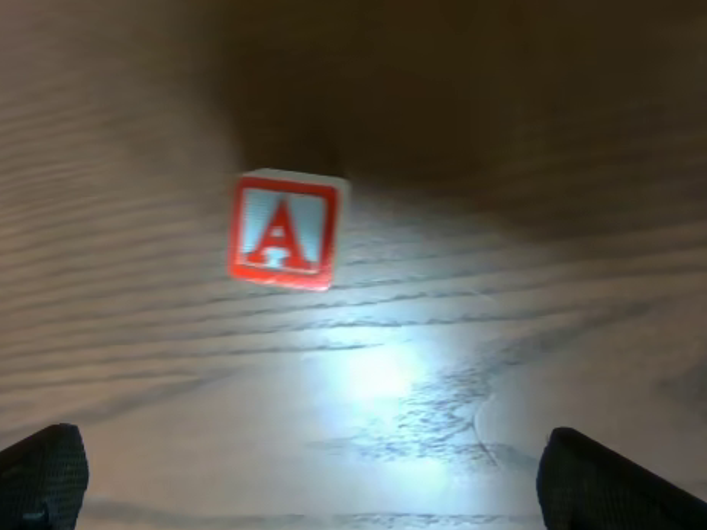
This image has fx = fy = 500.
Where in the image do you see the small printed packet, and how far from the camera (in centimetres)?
This image doesn't seem to have a small printed packet in it.
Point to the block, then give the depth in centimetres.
(286, 229), 14 centimeters
